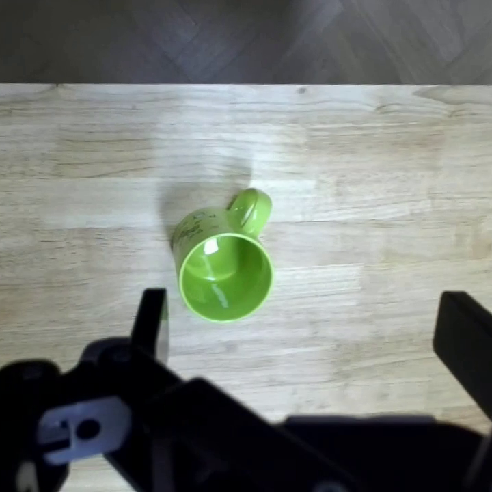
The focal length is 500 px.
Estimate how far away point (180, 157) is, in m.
0.495
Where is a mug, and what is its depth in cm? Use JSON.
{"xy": [225, 280], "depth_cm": 52.9}
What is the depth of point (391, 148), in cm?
52.0
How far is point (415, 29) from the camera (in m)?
1.146
